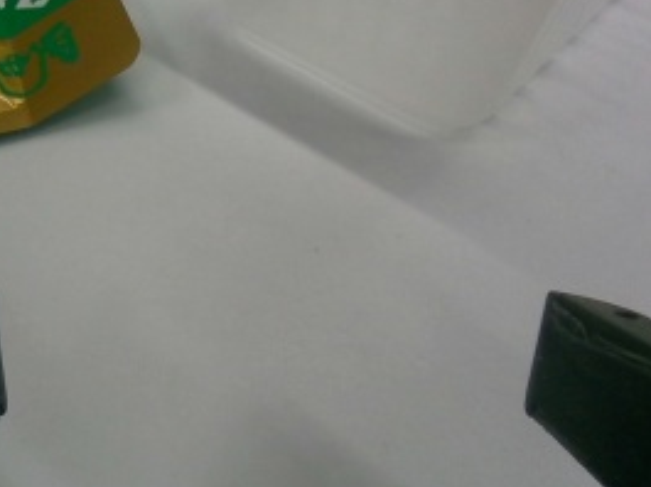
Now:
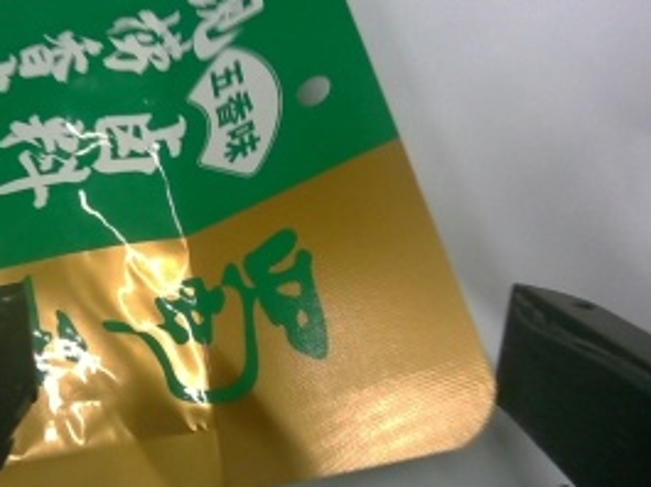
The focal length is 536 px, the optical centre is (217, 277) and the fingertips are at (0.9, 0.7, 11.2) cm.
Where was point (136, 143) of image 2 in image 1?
out of view
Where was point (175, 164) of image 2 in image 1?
[2, 11]
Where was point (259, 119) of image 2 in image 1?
out of view
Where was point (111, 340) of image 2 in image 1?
out of view
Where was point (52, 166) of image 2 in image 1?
out of view
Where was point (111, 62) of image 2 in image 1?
out of view
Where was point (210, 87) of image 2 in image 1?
out of view
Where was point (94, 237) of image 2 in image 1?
out of view
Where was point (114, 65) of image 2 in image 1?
out of view
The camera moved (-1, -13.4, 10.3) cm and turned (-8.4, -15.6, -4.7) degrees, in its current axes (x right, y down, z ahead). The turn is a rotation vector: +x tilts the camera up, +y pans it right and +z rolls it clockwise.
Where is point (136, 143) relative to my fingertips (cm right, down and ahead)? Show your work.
Same point in image 1: out of view, so can't triangulate
Estimated depth ~ 14.0 cm
Right of the camera = (x - centre x) * depth / focal length = (136 - 217) * 14.0 / 536 = -2.1 cm
Down from the camera = (y - centre y) * depth / focal length = (143 - 277) * 14.0 / 536 = -3.5 cm
Offset = (right, down, depth) - fingertips = (-2.1, -3.5, 14.0) - (0.9, 0.7, 11.2) = (-3.0, -4.2, 2.8) cm
Is that point where the fingertips would close? no
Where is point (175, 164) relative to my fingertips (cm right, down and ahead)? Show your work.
Same point in image 1: (2, 11)
Lens distortion: small
With the camera's turn undone = (2, 11) rotated by (8.4, 15.6, 4.7) degrees = (173, -85)
Disparity in y = -85 - 164 = -249 px
Pixels from centre = -85 - 277 = -362 px
Depth = (focal length * move down - pixels from centre * move ahead) / disparity = (536 * (-13.4) - (-362) * 10.3) / (-249) = (-7182.4 - (-3728.6)) / (-249) = -3453.8 / (-249) = 13.9 cm
Right of the camera = (x - centre x) * depth / focal length = (175 - 217) * 13.9 / 536 = -1.1 cm
Down from the camera = (y - centre y) * depth / focal length = (164 - 277) * 13.9 / 536 = -2.9 cm
Offset = (right, down, depth) - fingertips = (-1.1, -2.9, 13.9) - (0.9, 0.7, 11.2) = (-2.0, -3.6, 2.7) cm
Is that point where the fingertips would close? no
